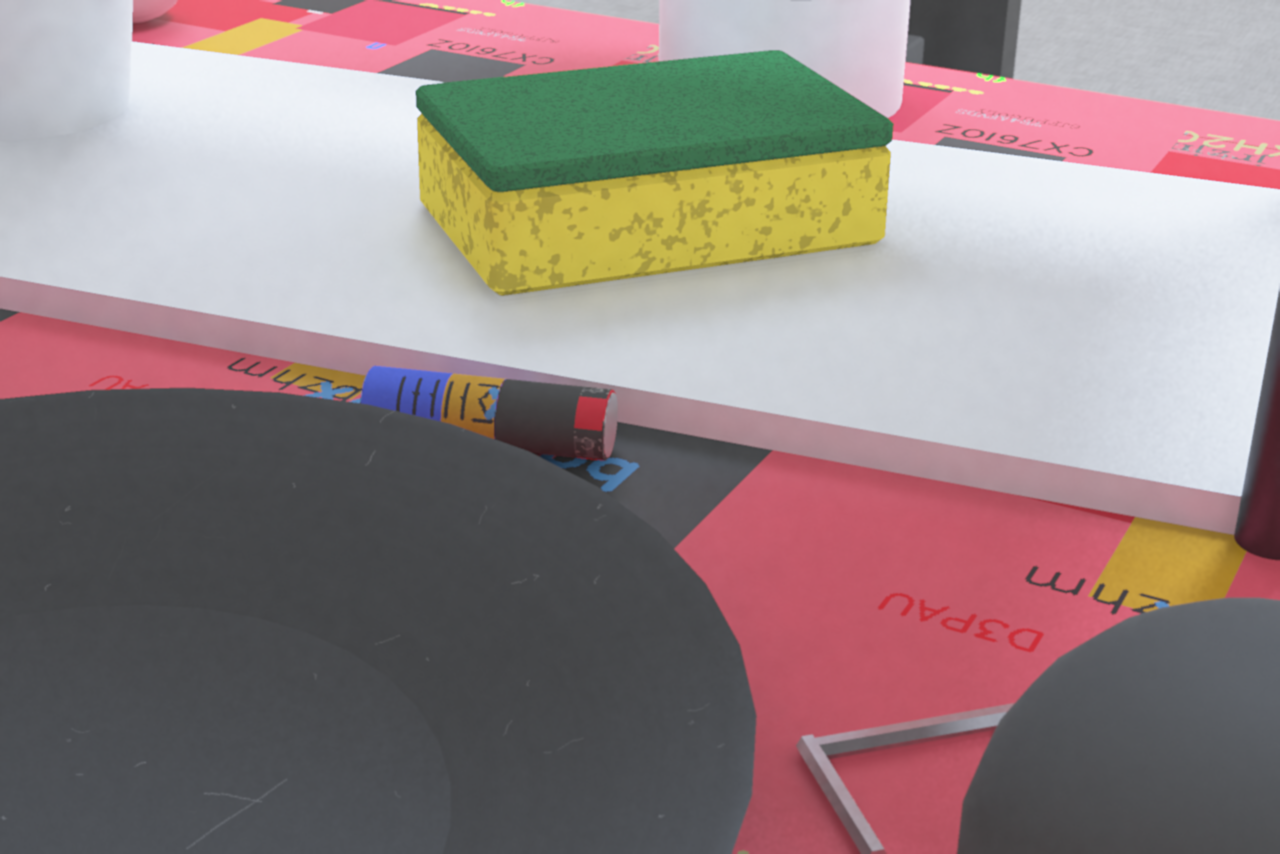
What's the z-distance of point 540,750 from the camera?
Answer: 280 mm
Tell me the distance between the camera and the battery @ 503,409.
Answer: 374 mm
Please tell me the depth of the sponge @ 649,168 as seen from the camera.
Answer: 429 mm
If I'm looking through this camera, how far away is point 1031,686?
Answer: 222 mm
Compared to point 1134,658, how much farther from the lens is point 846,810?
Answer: 69 mm
